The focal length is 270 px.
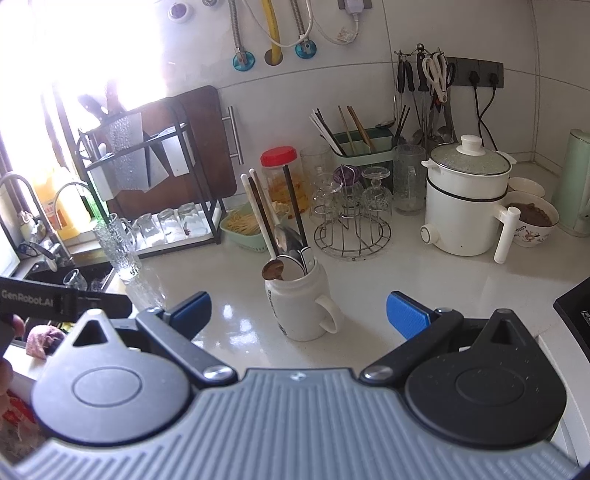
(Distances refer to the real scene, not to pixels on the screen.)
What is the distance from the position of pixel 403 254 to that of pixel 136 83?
2.620 ft

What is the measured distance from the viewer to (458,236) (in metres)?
0.448

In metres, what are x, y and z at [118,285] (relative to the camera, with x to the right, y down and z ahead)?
(-0.466, 0.154, 0.577)

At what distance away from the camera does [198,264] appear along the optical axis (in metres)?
0.605

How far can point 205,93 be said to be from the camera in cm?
60.6

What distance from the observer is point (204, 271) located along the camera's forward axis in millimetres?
580

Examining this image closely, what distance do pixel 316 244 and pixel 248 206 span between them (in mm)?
208

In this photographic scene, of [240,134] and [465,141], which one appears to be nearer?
[465,141]

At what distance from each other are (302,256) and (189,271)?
1.190ft

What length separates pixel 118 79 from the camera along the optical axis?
0.457 meters

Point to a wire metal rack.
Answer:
(352, 236)

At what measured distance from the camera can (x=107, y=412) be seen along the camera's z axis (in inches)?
1.36

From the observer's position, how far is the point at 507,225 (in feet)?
1.187

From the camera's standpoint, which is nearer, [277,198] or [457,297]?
[457,297]

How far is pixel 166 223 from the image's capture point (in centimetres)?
68.6

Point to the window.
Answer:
(74,55)

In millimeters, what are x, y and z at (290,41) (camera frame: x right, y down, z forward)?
(-20, -457, 560)

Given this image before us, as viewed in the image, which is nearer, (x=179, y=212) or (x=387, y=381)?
(x=387, y=381)

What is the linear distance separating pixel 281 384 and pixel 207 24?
75.4 cm
